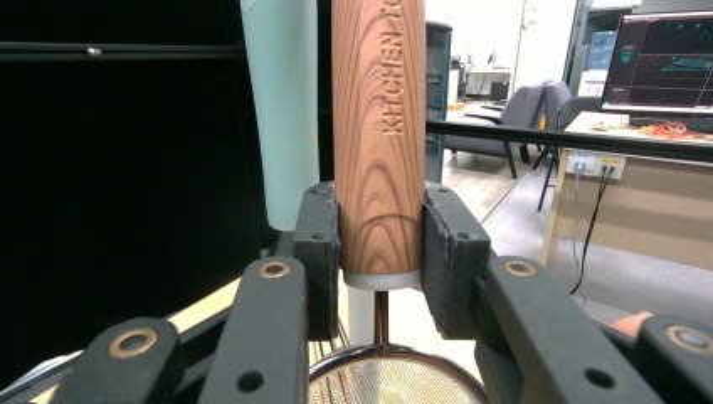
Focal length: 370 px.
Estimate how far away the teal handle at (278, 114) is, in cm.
12.7
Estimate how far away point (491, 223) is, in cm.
232.0
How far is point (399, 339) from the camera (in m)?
0.49
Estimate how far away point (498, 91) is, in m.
4.33
